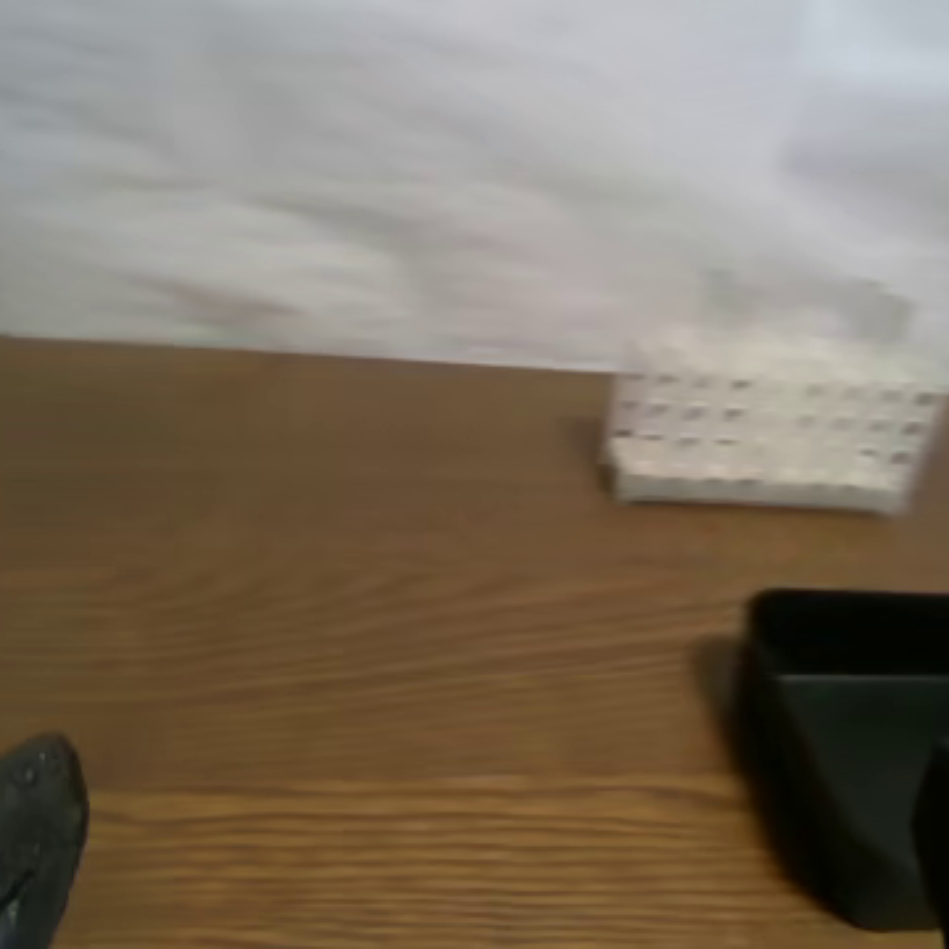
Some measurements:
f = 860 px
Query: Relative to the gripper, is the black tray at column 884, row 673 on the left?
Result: no
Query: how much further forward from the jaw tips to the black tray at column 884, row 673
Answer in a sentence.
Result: Depth-wise, along the approach, the black tray at column 884, row 673 lies in front of the fingers by 245 millimetres.
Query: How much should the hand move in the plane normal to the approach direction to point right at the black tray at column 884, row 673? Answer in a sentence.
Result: The alignment correction needed for the black tray at column 884, row 673 in the gripper's frame is 162 millimetres right and 178 millimetres down.
